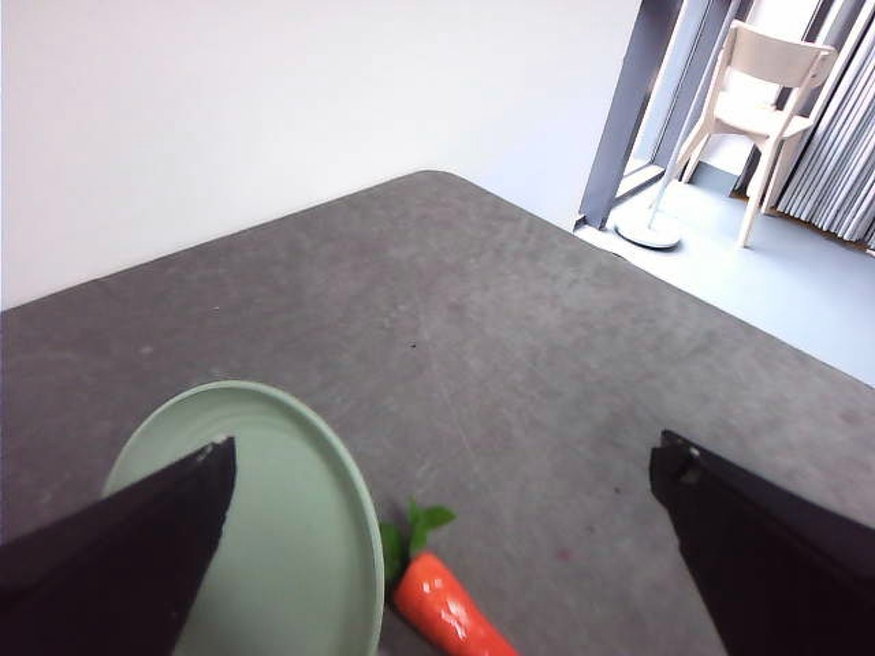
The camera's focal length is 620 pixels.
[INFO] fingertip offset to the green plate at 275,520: Left 4 in / down 6 in / forward 7 in
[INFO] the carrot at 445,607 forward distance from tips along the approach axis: 8 in
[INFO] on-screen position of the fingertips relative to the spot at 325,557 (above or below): Above
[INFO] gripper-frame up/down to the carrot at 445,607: Down 9 in
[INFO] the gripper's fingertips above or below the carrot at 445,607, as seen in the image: Above
